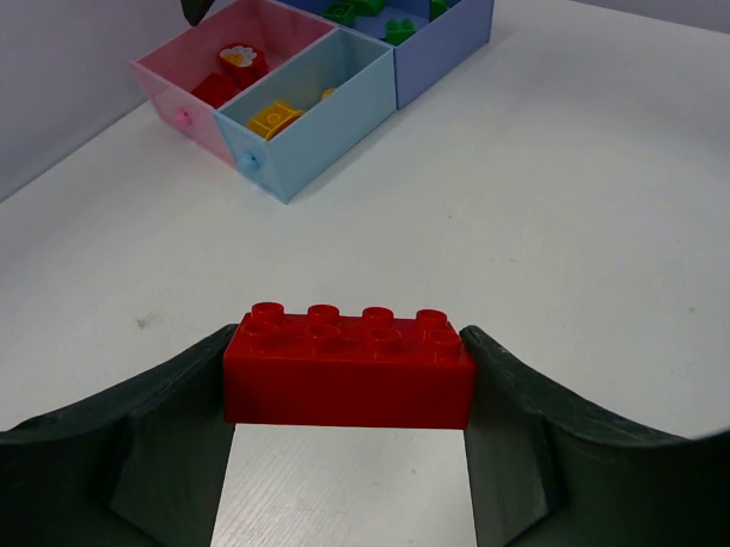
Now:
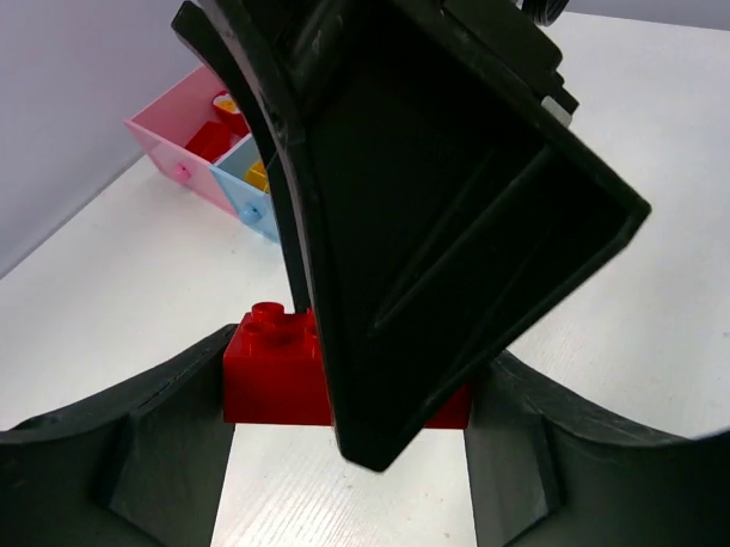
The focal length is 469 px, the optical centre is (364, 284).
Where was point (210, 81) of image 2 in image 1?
[220, 33]
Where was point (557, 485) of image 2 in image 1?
on the gripper
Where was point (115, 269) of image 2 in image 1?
[108, 208]
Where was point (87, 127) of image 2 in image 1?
[90, 66]
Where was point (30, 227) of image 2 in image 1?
[24, 161]
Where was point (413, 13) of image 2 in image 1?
moved
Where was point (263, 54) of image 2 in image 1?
moved
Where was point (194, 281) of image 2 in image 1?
[187, 225]
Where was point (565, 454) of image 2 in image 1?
on the gripper
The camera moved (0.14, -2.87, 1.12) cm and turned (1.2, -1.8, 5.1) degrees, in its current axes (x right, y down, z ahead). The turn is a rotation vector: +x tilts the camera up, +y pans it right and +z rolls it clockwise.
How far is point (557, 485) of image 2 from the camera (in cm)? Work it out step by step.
Match in image 1: it moves with the camera, so can't triangulate
Estimated depth ≈ 6.8 cm
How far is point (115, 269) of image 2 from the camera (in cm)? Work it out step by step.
Match in image 1: (108, 208)
Lens distortion: small
Corrected for the turn = (108, 208) rotated by (-1.2, 1.8, -5.1) degrees = (122, 241)
Disparity in y = 241 - 269 = -28 px
Pixels from centre = 241 - 284 = -43 px
Depth = (focal length × move down - pixels from centre × move ahead) / disparity = (469 × (-2.87) - (-43) × 1.12) / (-28) = (-1346.03 - (-48.16)) / (-28) = -1297.87 / (-28) = 46.4 cm
